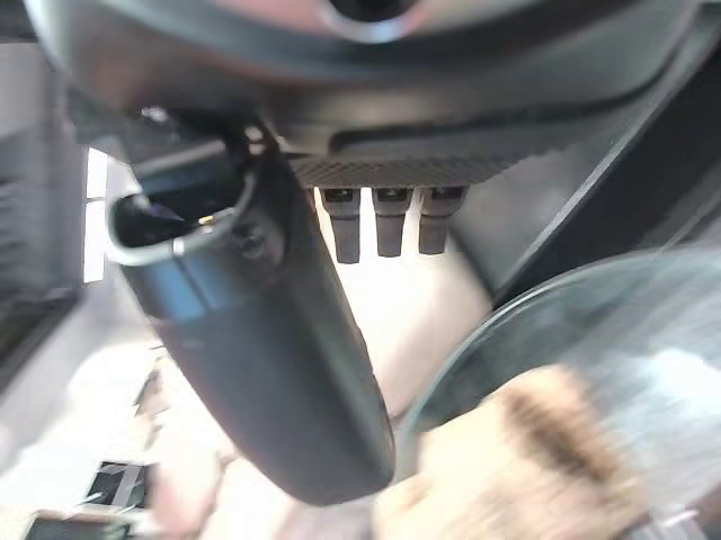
(1) Which has the larger depth value, point 626,421 or point 667,480?
Solution: point 626,421
(2) How much distance separates the camera from point 255,321, in centimeters?
Solution: 5.6
(3) Please tell me the depth of point 465,509 as seen from the camera. (in centimeters)
Solution: 17.3
(4) Measure point 667,480 to point 317,422, straight line. (in centimeters)
Solution: 15.5
(5) What's nearer the camera in this picture, point 581,500 or point 382,455?
Solution: point 382,455
(6) What's the camera's distance to point 317,422, in centimeters?
Solution: 7.1
(7) Can you measure point 255,321 to point 626,421, in centimeters?
Solution: 18.0
